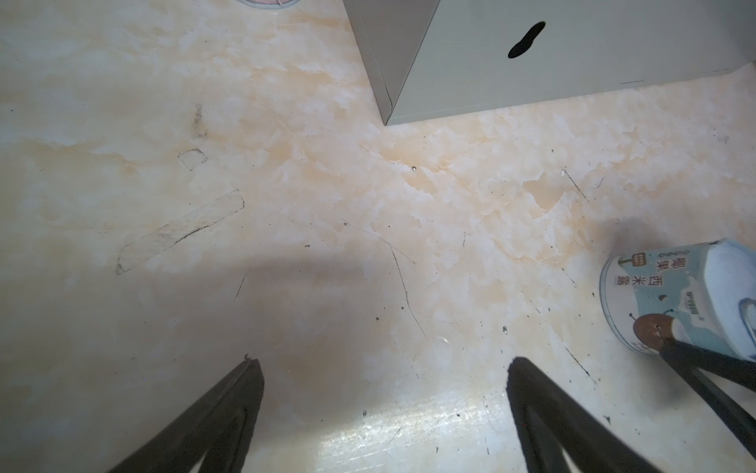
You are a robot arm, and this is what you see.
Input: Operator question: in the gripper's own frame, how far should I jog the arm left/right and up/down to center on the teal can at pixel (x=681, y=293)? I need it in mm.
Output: Right 199 millimetres and down 28 millimetres
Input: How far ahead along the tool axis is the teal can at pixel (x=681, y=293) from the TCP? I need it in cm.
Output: 7.3 centimetres
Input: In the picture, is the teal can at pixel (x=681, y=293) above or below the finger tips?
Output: Above
